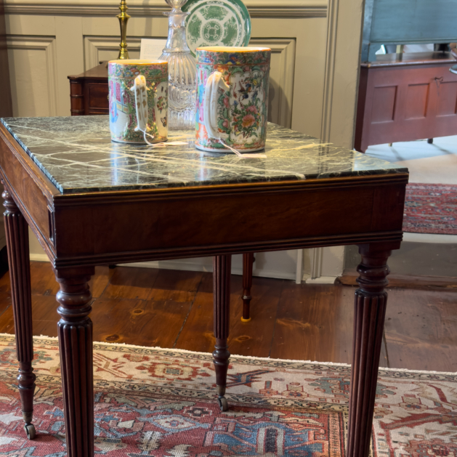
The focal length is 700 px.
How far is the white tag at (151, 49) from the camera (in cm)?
266.0
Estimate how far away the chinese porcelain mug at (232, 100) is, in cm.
121.2
